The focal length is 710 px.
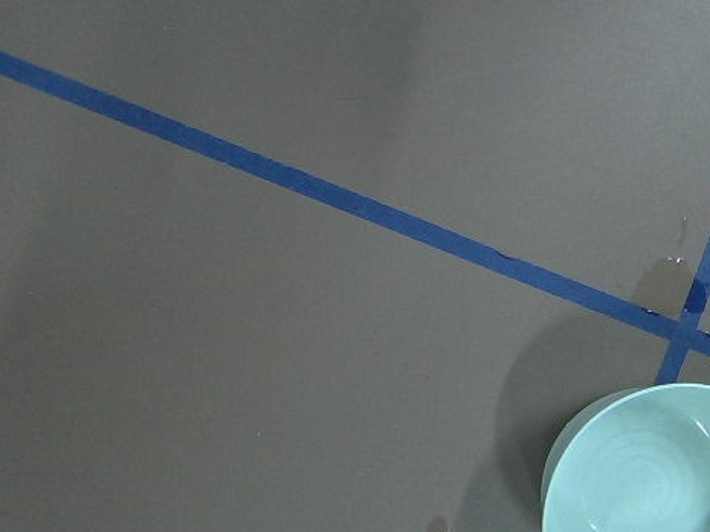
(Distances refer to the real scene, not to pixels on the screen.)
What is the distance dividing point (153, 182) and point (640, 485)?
0.27 meters

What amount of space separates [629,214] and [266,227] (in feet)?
0.57

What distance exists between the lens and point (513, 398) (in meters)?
0.33

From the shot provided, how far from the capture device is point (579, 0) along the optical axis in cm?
32.8

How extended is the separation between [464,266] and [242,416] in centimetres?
12.6

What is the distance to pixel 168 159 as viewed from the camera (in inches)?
13.15

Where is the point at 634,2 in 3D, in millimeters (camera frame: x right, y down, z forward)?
(132, -125, 328)

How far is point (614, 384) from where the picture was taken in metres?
0.33

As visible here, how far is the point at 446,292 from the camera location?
0.33 meters

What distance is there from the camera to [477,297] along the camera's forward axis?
333mm

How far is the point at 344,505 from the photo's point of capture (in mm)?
337

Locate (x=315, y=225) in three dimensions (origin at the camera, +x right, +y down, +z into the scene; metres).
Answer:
(-0.018, -0.019, 0.334)

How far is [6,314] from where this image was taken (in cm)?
33.7

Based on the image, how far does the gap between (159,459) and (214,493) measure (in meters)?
0.03

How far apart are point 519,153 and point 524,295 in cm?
6.7

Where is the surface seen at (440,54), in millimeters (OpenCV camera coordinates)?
(40, -99, 330)

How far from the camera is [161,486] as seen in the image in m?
0.34

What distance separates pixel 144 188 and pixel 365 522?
0.615ft
